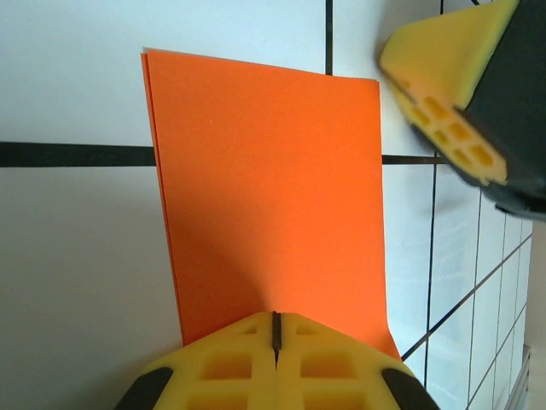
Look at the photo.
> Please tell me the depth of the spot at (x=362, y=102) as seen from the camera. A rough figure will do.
Measured from the camera, the spot at (x=362, y=102) is 4 inches away.
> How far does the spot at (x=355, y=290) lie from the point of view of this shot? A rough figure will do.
Along the camera's viewing axis, the spot at (x=355, y=290) is 5 inches out.
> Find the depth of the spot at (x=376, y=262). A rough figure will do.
The range from the camera to the spot at (x=376, y=262) is 5 inches.
